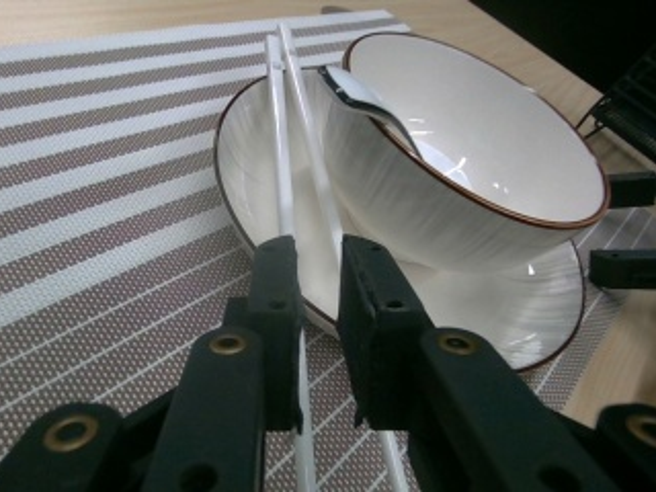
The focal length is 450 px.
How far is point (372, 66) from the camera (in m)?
0.195
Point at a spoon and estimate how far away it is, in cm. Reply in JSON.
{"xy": [355, 93], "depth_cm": 12.5}
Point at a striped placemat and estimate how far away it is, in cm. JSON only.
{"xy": [44, 257], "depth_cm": 16.2}
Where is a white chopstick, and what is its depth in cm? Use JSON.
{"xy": [294, 68], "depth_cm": 21.4}
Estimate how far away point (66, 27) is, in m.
0.253
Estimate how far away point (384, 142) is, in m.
0.144
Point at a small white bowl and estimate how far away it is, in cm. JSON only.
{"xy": [472, 208], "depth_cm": 13.8}
